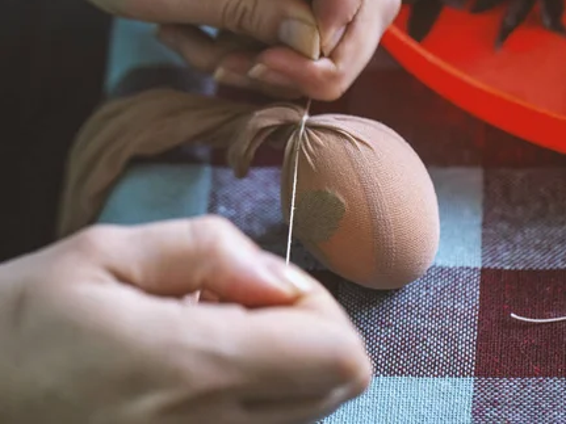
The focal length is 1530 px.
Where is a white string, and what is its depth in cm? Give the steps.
Pixel: (294, 179)
Endpoints: (286, 264), (307, 100)
Apparent span = sqrt((307 - 286)**2 + (264 - 100)**2) = 165 px
Physical span ~ 5.1 cm
Depth = focal length * physical span / apparent span = 1530 * 5.1 / 165 = 47.3 cm
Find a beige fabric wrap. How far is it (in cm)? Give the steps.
Pixel: (332, 184)
Endpoints: (83, 129), (437, 215)
Apparent span = sqrt((437 - 83)**2 + (215 - 129)**2) = 364 px
Physical span ~ 11.2 cm
Depth = focal length * physical span / apparent span = 1530 * 11.2 / 364 = 47.1 cm
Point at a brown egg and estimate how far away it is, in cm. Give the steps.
Pixel: (361, 201)
Endpoints: (309, 118), (413, 280)
Apparent span = sqrt((413 - 309)**2 + (280 - 118)**2) = 193 px
Physical span ~ 5.8 cm
Depth = focal length * physical span / apparent span = 1530 * 5.8 / 193 = 46.0 cm
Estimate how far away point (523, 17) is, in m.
0.564
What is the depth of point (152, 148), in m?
0.518
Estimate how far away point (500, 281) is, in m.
0.492
